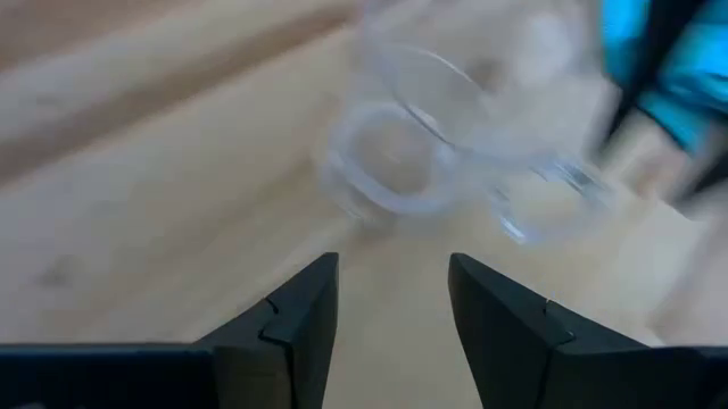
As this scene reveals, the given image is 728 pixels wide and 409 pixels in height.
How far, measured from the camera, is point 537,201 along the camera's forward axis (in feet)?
0.663

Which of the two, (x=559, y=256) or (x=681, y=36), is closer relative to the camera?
(x=559, y=256)

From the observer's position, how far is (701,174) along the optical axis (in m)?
0.243

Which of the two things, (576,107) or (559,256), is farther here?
(576,107)

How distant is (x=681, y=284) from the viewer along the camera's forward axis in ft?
0.696

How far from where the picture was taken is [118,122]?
15.6 cm

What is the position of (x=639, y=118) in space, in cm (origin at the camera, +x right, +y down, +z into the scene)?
(18.3, -6.0, 24.4)

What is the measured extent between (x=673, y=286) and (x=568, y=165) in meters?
0.092

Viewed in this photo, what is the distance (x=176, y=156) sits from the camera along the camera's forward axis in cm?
15.8

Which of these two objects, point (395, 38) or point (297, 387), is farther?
point (395, 38)

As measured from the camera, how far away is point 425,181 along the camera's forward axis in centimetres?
18.7

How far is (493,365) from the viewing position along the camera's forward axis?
7.8 cm

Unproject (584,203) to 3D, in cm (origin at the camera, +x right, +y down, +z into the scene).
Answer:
(12.5, -0.2, 21.0)

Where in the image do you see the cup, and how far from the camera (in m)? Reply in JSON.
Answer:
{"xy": [456, 114], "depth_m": 0.205}

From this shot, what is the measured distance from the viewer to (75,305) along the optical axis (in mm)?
134

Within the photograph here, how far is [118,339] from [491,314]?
0.133 metres

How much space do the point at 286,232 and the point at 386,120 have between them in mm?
78

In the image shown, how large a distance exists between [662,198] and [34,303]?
32.2 centimetres
